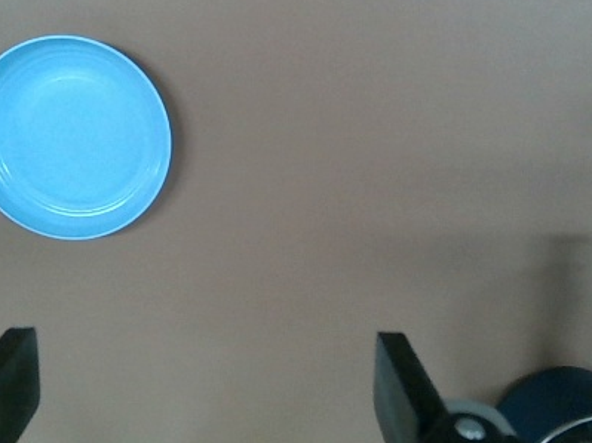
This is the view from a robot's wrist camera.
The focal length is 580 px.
the blue plate seen at (67, 138) L/R ... left
gripper-frame vertical shift to the blue plate seen at (67, 138) (cm) ... up 1.2
distance camera to the blue plate seen at (67, 138) (cm) ... 56.1
